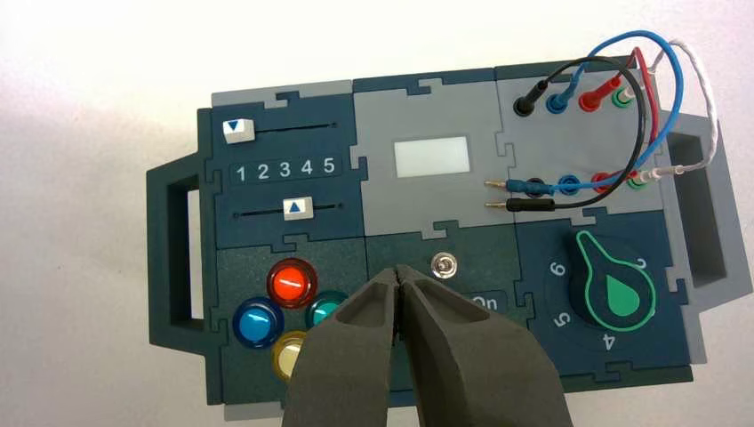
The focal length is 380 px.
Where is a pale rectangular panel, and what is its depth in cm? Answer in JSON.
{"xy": [433, 157], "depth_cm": 26.0}
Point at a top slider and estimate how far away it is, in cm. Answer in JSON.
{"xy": [239, 132], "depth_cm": 25.1}
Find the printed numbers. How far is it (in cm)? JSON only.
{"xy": [285, 168], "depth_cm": 26.1}
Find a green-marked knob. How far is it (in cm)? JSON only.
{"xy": [614, 283], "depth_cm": 23.4}
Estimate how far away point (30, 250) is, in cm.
34.7
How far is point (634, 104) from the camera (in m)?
0.259
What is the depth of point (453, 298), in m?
0.103
